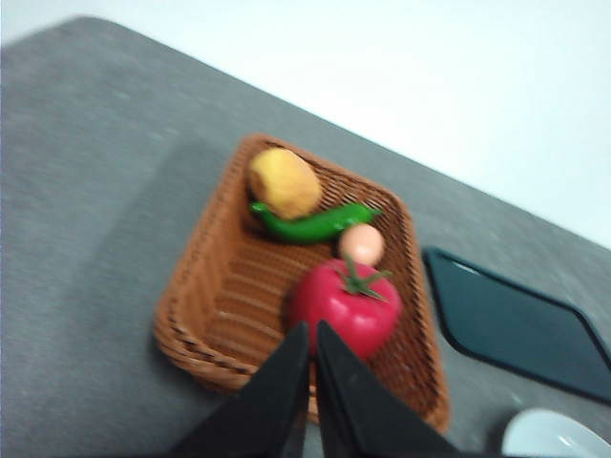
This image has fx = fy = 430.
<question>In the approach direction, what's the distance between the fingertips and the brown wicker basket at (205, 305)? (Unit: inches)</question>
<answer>6.7</answer>
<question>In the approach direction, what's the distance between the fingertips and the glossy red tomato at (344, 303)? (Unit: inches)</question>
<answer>6.1</answer>
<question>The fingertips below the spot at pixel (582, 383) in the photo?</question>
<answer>no</answer>
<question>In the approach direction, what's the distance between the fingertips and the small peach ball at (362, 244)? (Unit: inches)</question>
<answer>11.0</answer>
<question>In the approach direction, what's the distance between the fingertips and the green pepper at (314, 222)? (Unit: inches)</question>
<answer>11.6</answer>
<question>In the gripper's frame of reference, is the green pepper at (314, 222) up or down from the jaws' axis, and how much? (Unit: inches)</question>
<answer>down: 2.8</answer>
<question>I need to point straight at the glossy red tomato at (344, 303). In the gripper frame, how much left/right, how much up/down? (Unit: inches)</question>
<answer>right: 0.8 / down: 3.2</answer>
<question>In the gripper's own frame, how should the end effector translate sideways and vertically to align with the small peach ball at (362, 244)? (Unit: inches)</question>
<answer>right: 1.8 / down: 3.5</answer>
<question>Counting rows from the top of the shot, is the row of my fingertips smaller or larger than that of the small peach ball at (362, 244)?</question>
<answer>larger</answer>
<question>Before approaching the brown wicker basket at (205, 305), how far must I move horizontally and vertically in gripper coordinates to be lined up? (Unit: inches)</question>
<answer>left: 3.1 / down: 3.6</answer>
